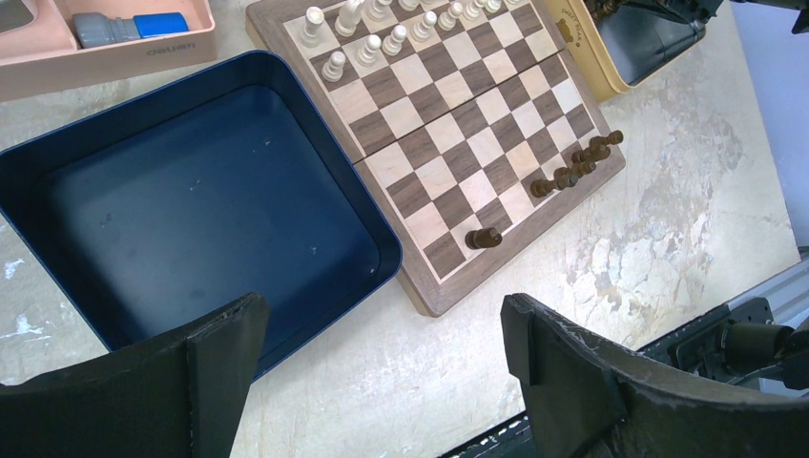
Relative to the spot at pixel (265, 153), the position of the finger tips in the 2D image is lower.
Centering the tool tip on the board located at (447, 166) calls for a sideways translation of 4 cm right.
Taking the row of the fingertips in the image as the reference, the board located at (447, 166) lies above it.
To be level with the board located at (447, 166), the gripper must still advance 20 cm.
